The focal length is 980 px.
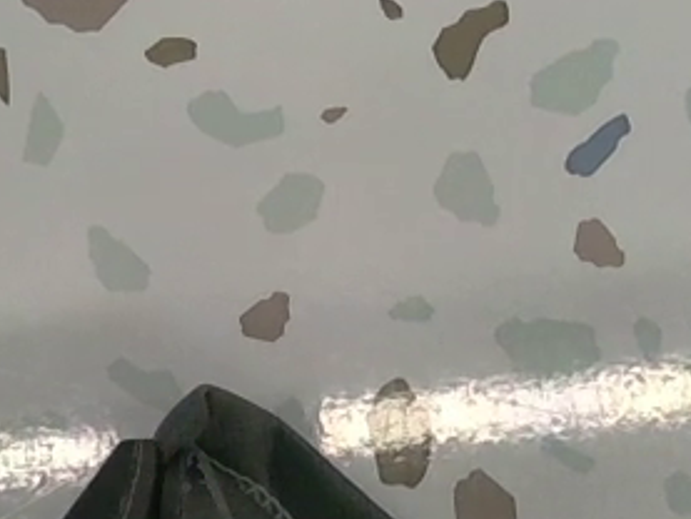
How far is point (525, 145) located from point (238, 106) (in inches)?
2.28

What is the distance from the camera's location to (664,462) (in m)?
0.194

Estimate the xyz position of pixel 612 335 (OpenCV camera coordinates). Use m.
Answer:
(0.051, 0.015, 0.197)

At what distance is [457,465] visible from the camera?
0.190m

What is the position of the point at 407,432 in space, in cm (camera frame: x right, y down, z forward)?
(1.2, 3.4, 19.0)

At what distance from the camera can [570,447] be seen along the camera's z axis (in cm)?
19.3

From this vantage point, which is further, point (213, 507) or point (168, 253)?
point (168, 253)

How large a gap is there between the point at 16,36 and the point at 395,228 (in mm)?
87

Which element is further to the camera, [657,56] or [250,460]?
[657,56]

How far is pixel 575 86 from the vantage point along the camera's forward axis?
0.672ft

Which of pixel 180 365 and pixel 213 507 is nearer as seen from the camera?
pixel 213 507

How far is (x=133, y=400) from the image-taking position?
186 mm

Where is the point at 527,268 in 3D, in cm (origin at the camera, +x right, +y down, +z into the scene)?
(3.5, 0.2, 19.8)

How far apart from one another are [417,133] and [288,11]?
3.7 cm

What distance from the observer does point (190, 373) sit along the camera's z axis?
18.8cm

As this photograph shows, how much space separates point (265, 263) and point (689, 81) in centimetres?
9.3

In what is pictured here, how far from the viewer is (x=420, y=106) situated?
0.660ft

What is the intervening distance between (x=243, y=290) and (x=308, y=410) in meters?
0.027

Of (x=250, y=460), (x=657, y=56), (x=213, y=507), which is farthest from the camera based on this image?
(x=657, y=56)

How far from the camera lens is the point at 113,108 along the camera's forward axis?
0.195 metres

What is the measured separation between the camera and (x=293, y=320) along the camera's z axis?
19.1 centimetres

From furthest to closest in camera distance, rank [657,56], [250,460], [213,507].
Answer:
[657,56], [250,460], [213,507]

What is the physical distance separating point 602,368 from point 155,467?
101 millimetres
